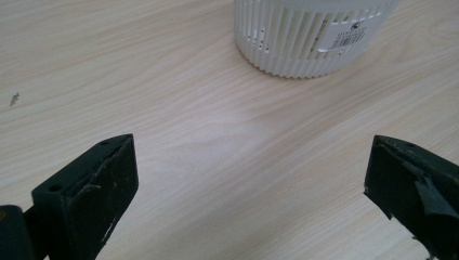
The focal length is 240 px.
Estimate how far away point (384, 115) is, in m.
0.234
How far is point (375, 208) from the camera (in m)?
0.191
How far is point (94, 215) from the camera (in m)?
0.065
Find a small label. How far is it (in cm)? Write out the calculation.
Location: (344, 34)
Edge pixels: (321, 39), (377, 25)
Apparent span = √((377 - 321)² + (39 - 25)²) = 58 px
Physical span ≈ 5.2 cm
Distance = focal length · physical span / apparent span = 240 · 5.2 / 58 = 21.5 cm
